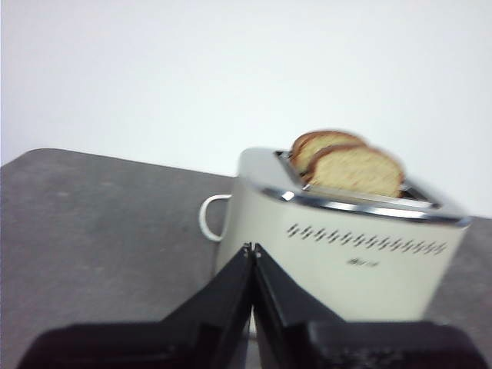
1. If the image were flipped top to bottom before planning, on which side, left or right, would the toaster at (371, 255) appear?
right
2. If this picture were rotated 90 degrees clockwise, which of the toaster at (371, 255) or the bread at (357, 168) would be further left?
the toaster
